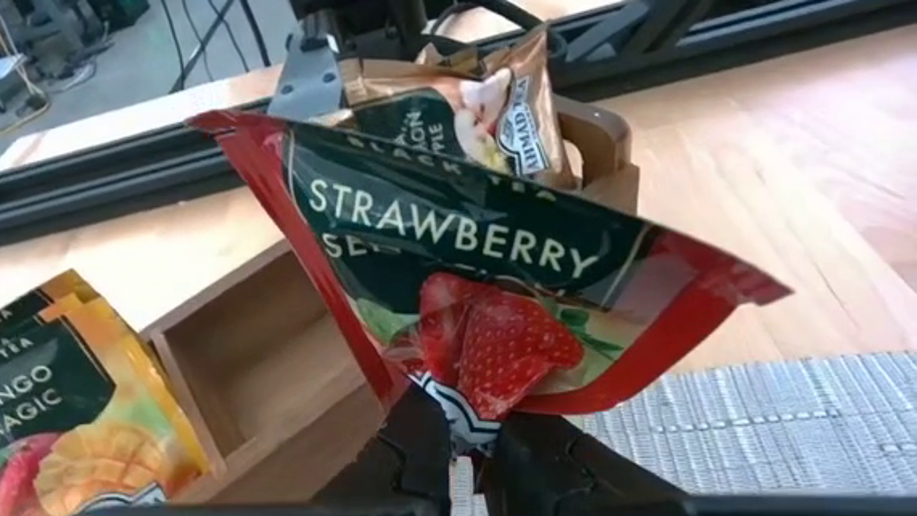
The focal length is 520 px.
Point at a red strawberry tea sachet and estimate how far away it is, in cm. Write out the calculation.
Location: (522, 299)
Endpoints: (432, 394), (499, 173)
Span in pixels = sqrt((499 - 432)^2 + (394 - 173)^2) = 231 px
True span ≈ 3.9 cm
Distance = focal length * true span / span in pixels = 520 * 3.9 / 231 = 8.8 cm
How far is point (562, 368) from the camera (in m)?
0.087
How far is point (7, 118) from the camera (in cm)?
324.3
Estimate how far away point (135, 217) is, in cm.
33.4
